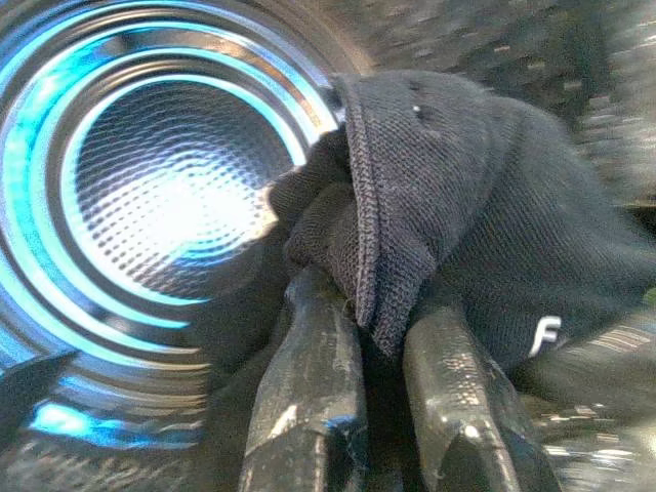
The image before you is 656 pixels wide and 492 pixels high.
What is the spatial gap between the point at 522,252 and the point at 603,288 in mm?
28

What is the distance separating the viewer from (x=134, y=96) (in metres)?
0.518

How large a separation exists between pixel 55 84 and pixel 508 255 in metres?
0.544

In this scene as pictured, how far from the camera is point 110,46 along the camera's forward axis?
485mm

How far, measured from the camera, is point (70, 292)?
0.465 m

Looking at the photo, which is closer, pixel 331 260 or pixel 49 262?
pixel 331 260

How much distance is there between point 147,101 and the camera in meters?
0.521

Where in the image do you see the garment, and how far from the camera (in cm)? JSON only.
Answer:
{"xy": [461, 205], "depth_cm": 7.7}

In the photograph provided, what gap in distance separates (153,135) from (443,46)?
36.6 cm

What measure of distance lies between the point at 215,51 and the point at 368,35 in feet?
0.666

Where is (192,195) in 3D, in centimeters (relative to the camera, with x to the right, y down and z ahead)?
(-18.0, -6.9, 52.7)

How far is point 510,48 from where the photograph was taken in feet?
1.210

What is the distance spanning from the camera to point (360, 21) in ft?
1.687

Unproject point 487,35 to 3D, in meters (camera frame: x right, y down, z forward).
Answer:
(0.148, -0.204, 0.386)

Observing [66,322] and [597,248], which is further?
[66,322]

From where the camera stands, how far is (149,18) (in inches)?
19.13

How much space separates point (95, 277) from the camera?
48.4 centimetres

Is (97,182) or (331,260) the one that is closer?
(331,260)
